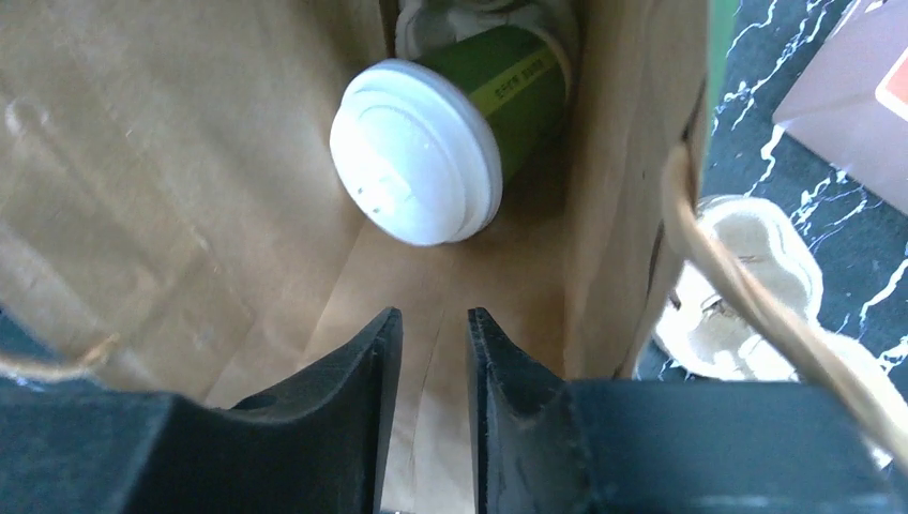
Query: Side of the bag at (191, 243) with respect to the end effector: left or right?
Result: Left.
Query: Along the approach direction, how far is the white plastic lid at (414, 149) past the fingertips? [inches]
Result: Around 3.0 inches.
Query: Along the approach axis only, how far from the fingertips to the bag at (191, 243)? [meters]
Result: Around 0.026 meters.
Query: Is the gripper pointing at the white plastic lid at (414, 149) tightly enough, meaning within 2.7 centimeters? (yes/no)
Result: Yes.
